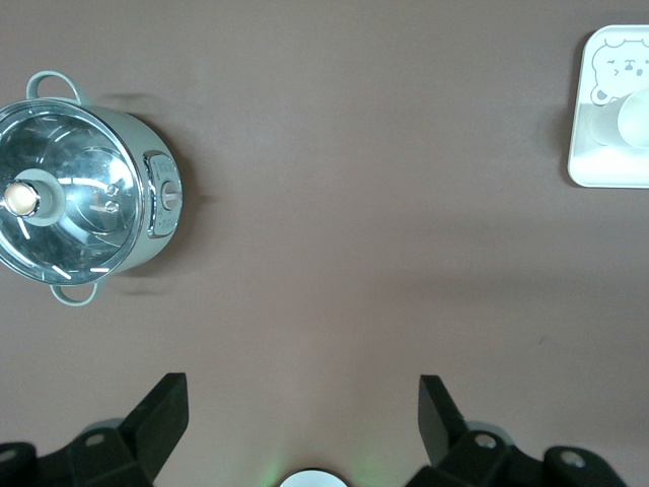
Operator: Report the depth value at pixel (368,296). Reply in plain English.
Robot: The camera is separated from pixel (368,296) by 64.5 centimeters.
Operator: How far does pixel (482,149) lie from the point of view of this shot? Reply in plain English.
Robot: Seen from the camera, pixel (482,149) lies at a depth of 59.1 centimeters.
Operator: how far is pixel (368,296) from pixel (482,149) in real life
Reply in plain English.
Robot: Pixel (482,149) and pixel (368,296) are 28.7 centimeters apart.
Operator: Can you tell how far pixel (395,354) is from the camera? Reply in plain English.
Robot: Pixel (395,354) lies at roughly 66.1 centimeters from the camera.
